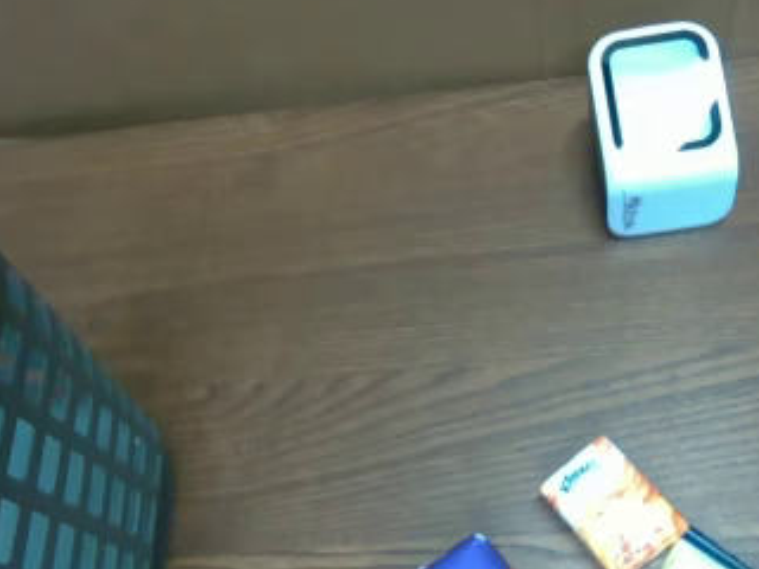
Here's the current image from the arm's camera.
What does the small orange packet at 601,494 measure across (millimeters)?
52 mm.
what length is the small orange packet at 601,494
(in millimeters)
74 mm.
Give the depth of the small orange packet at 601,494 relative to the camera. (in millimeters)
461 mm.
